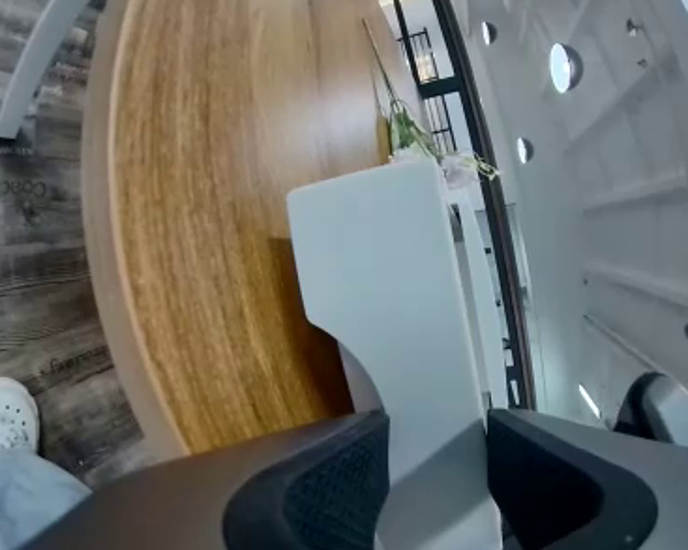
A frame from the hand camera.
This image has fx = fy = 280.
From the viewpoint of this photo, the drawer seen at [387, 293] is 9 cm away.
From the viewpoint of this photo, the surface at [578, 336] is 460 cm away.
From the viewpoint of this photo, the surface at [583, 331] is 452 cm away.
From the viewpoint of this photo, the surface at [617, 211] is 322 cm away.
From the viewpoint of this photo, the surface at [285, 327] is 12 cm away.
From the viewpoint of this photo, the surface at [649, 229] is 249 cm away.
